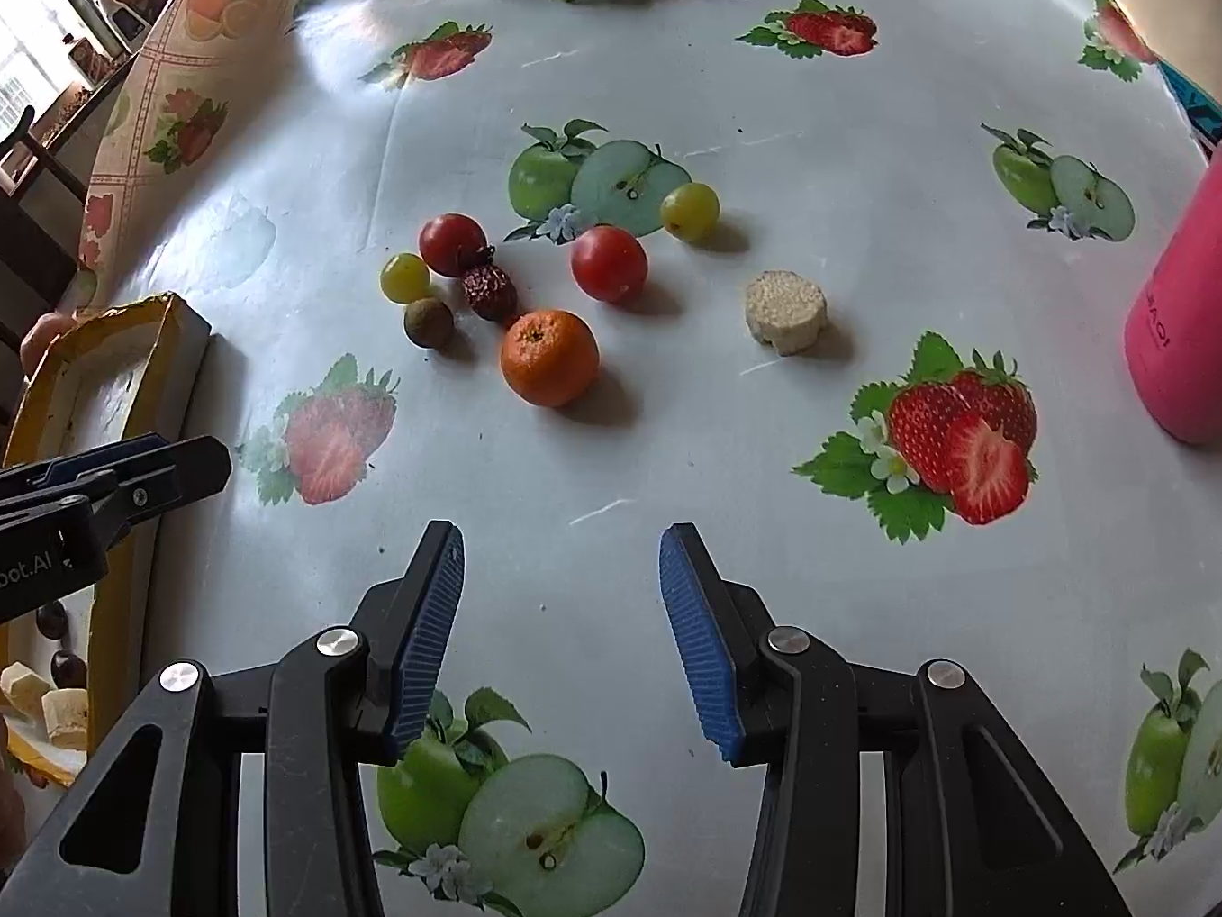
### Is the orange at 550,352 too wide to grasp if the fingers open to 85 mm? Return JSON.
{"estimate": false}

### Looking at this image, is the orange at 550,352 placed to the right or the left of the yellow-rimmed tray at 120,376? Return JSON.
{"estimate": "right"}

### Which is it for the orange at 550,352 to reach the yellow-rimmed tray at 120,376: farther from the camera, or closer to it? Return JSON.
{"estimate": "farther"}

